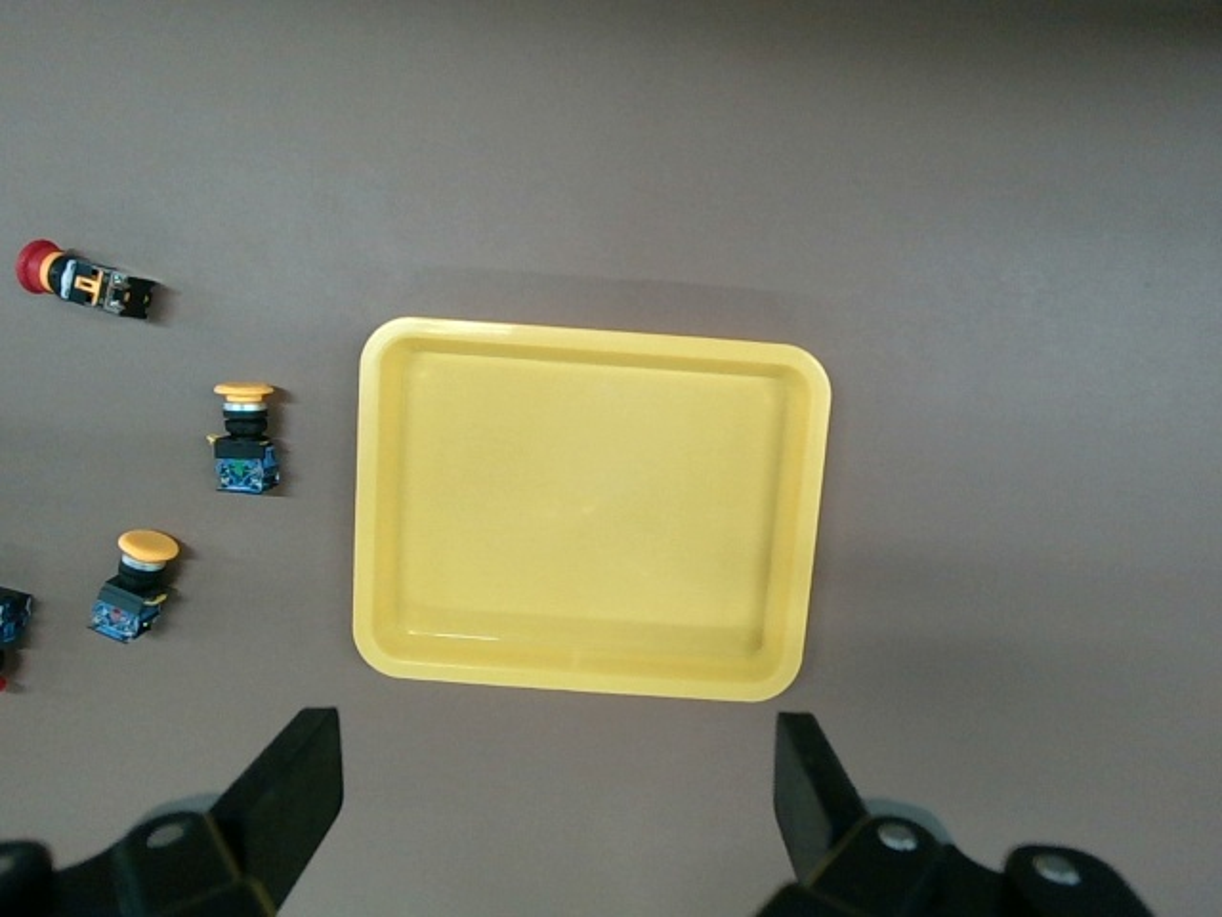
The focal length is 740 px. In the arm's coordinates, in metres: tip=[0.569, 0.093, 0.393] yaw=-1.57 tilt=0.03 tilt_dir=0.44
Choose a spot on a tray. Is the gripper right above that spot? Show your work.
Tray: pixel (590, 507)
Going straight down, the gripper lands at: (602, 492)
Error right in the image ≈ -0.009 m
Error up in the image ≈ -0.011 m
Image right, in the arm's axes = (cos(yaw), sin(yaw)) = (cos(-1.57), sin(-1.57)) = (0.001, -1.000)
Image up, in the arm's axes = (-sin(yaw), cos(yaw)) = (1.000, 0.001)
Move = error right × image right + error up × image up = -0.009 × (0.001, -1.000) + (-0.011) × (1.000, 0.001) = (-0.011, 0.009) m
Target = tip + move = (0.569, 0.093) + (-0.011, 0.009) = (0.558, 0.102) m
Distance to move = √((-0.011)² + 0.009²) = 0.014 m
Lined up (within 0.02 m)? 0.014 < 0.02, so yes
